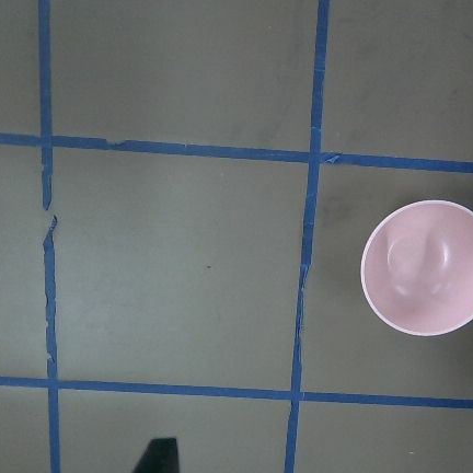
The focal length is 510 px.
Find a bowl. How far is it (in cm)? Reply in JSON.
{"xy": [429, 263], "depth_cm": 48.6}
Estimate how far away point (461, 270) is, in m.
0.470
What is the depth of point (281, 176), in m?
0.470
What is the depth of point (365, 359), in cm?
51.1
